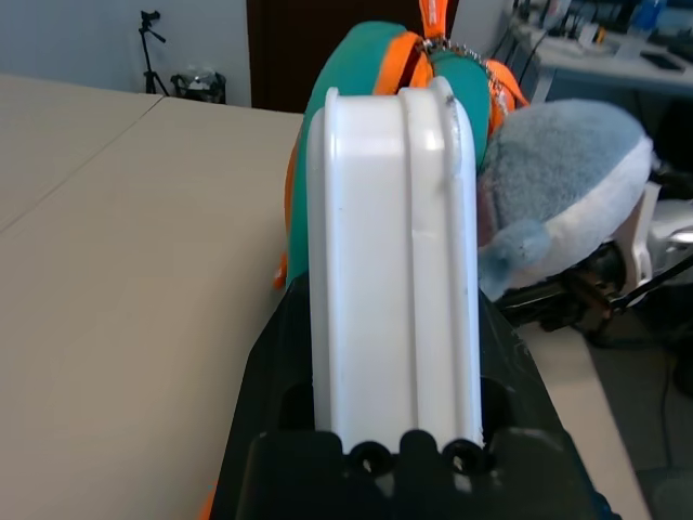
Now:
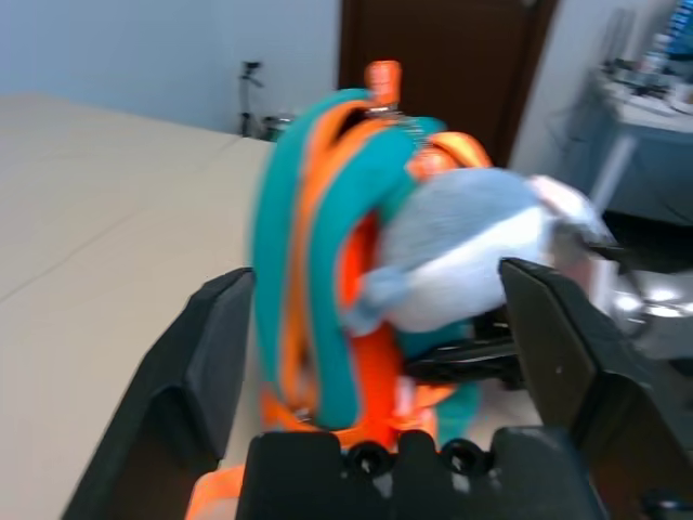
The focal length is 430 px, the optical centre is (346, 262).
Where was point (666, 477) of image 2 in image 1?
on the gripper
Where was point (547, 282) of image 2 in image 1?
on the gripper
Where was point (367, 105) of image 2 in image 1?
[417, 39]
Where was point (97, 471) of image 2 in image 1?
on the gripper
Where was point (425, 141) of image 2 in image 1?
[483, 77]
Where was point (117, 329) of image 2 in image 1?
[99, 326]
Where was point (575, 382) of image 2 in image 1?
on the gripper
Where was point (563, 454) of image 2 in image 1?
on the gripper
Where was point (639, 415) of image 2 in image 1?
on the gripper
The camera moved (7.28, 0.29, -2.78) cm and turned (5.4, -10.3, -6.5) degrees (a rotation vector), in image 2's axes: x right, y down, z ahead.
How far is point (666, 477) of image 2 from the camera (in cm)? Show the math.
Match in image 1: it moves with the camera, so can't triangulate
Depth ≈ 6.5 cm
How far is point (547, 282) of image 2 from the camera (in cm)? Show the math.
Match in image 1: it moves with the camera, so can't triangulate
Depth ≈ 10.0 cm
